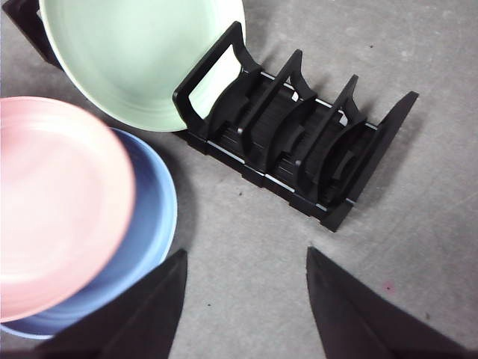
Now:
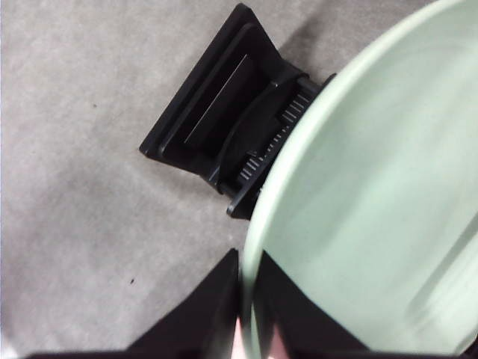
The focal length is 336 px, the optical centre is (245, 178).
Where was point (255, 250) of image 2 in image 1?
moved
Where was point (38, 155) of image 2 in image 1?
out of view
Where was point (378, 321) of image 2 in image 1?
[144, 73]
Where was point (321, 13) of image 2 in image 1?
out of view
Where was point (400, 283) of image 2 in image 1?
[158, 59]
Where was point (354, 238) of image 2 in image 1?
[123, 13]
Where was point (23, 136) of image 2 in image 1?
out of view
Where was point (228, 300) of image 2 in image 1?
on the gripper
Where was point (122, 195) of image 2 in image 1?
out of view
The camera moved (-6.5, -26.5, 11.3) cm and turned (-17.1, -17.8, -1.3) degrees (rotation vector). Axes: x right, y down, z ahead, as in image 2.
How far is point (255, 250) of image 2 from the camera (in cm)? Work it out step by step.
In image 1: it moved, so can't triangulate
Depth by eye ~ 9.9 cm
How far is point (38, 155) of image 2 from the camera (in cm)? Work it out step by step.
In image 1: out of view, so can't triangulate
Depth by eye ~ 35.8 cm
